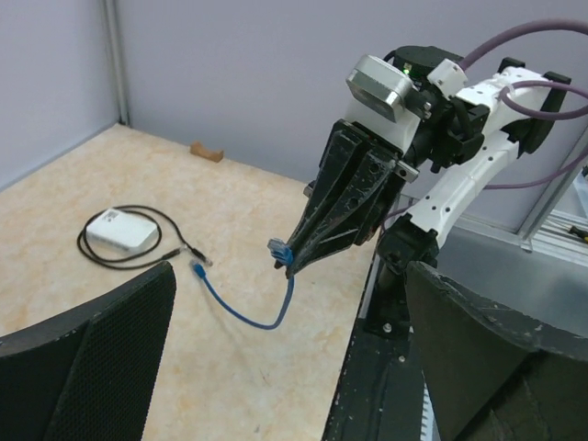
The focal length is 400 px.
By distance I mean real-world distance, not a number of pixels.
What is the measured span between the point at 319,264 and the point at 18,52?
68.4cm

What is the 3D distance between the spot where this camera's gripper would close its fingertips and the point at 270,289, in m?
0.522

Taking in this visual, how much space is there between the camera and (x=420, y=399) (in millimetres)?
542

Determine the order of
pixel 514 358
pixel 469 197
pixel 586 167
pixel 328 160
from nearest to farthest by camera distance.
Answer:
pixel 514 358
pixel 328 160
pixel 469 197
pixel 586 167

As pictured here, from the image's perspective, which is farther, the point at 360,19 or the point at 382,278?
the point at 360,19

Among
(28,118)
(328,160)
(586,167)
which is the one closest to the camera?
(328,160)

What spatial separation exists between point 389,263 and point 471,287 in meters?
0.234

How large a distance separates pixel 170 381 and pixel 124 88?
78.3 centimetres

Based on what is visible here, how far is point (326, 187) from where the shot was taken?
32.2cm

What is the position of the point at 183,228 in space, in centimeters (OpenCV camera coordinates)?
(-20.8, 1.5, 74.4)

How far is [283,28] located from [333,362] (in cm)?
63.5

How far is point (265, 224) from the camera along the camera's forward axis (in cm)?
78.7

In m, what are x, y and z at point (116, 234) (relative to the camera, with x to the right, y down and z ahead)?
(-0.306, 0.024, 0.678)

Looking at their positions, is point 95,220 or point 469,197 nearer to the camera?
point 469,197

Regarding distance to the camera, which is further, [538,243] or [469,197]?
[538,243]

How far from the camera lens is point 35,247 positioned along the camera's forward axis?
0.654 metres

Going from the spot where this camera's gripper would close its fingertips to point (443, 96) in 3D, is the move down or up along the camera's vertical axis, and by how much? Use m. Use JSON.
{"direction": "up", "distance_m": 0.124}

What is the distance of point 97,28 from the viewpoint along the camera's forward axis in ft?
2.901

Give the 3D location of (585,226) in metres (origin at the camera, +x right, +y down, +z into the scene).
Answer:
(0.691, 0.014, 0.938)

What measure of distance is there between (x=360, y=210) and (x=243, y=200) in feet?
1.720

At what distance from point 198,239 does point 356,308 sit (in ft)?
1.004

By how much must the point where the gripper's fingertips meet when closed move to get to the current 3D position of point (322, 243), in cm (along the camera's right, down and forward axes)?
(2.6, 0.1, 19.4)

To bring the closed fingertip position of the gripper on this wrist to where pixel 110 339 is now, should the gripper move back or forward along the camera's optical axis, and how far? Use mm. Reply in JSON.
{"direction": "back", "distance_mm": 55}

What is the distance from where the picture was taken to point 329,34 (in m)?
0.772

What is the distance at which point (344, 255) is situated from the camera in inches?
29.48

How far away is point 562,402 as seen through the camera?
6.4 cm

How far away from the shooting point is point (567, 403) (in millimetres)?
63
